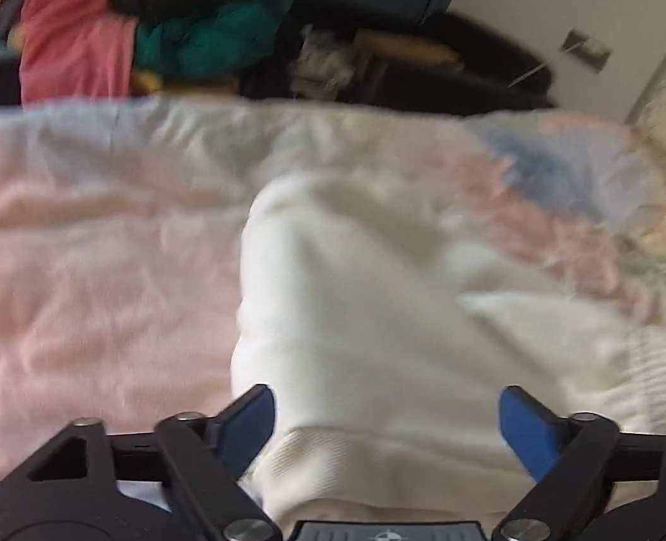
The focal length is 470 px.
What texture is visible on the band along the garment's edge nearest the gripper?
Fine ribbing

Is it the white sweater at (358, 319) or the spot at (162, 67) that's closer to the camera? Answer in JSON.
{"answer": "white sweater at (358, 319)"}

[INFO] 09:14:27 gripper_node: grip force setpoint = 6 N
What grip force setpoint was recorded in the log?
The recorded grip force setpoint was 6 N.

In this picture, how far from the camera is the pastel bedspread at (35, 269)? Measure in cm. Answer in JSON.
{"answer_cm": 29.4}

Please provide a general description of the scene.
A white garment lies on a bed covered with a soft, pastel-coloured bedspread, with the two jaws of a gripper in the foreground. Behind the bed are pink and green fabrics among dark items, and a pale wall with a socket or switch plate is visible at the upper right.

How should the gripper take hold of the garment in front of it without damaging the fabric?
Pinch a fold gently and lift slowly.

